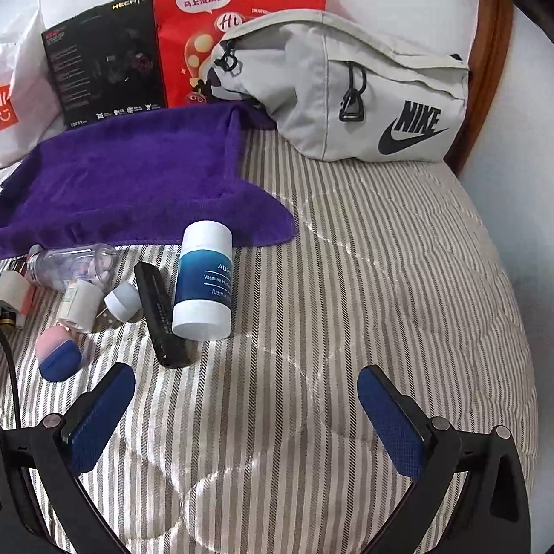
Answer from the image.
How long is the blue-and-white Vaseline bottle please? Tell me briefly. I'd put the blue-and-white Vaseline bottle at 3.2 in.
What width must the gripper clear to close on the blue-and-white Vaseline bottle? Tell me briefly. That'd be about 1.3 in.
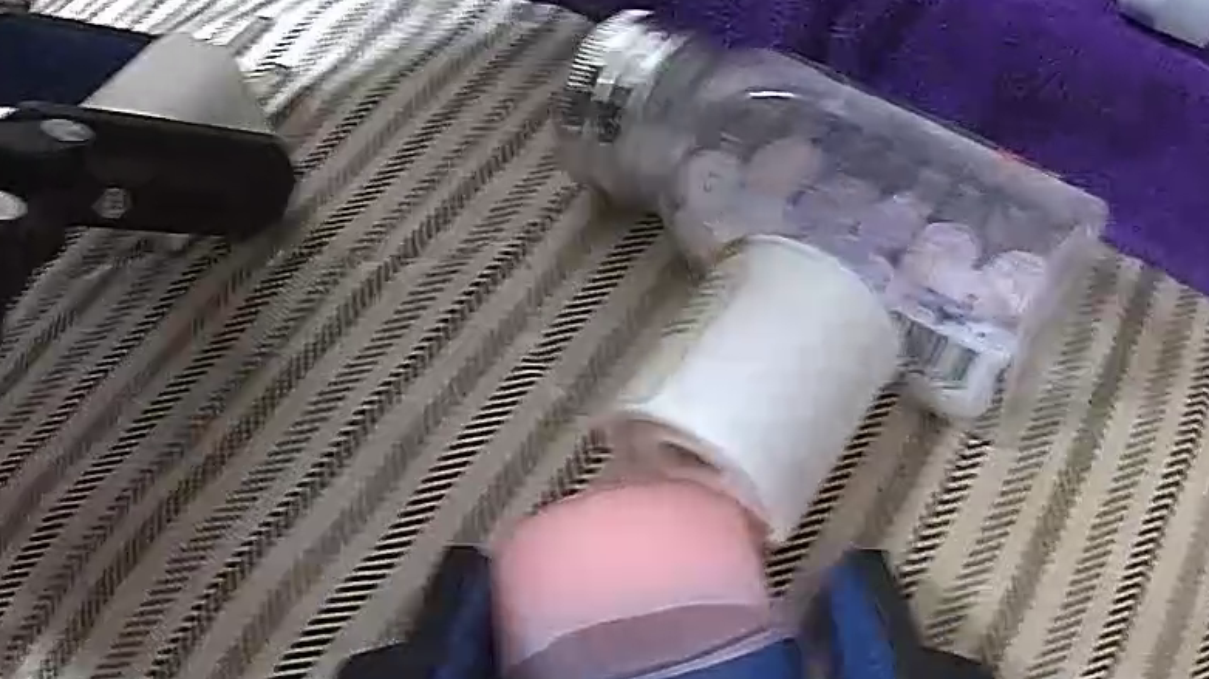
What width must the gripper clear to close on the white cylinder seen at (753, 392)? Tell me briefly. That'd be about 1.0 in.
